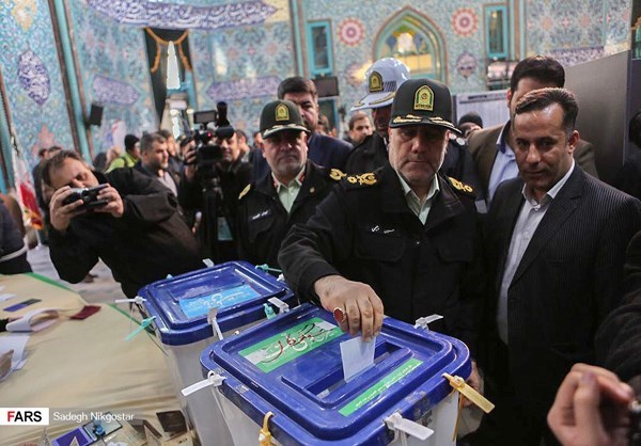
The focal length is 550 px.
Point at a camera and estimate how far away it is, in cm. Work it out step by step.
Location: (207, 138)
Endpoints: (204, 178), (218, 102)
Size in the image = sqrt((218 - 204)**2 + (178 - 102)**2) = 77 px
Actual size ~ 38.5 cm
Distance = focal length * actual size / size in the image = 550 * 38.5 / 77 = 275.0 cm
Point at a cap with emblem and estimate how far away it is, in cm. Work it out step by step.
Location: (422, 105)
Endpoints: (392, 104), (451, 106)
Size in the image = sqrt((451 - 392)**2 + (106 - 104)**2) = 59 px
Actual size ~ 19.2 cm
Distance = focal length * actual size / size in the image = 550 * 19.2 / 59 = 179.0 cm
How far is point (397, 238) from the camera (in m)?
1.812
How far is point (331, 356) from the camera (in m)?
1.331
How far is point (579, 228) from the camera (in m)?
1.796
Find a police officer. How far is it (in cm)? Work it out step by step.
Location: (394, 233)
Endpoints: (364, 337), (441, 83)
Size in the image = sqrt((441 - 364)**2 + (337 - 83)**2) = 265 px
Actual size ~ 88.0 cm
Distance = focal length * actual size / size in the image = 550 * 88.0 / 265 = 182.6 cm
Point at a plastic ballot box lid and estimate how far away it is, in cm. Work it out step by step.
Location: (208, 293)
Endpoints: (150, 314), (285, 284)
Size in the image = sqrt((285 - 150)**2 + (314 - 284)**2) = 138 px
Actual size ~ 43.0 cm
Distance = focal length * actual size / size in the image = 550 * 43.0 / 138 = 171.4 cm
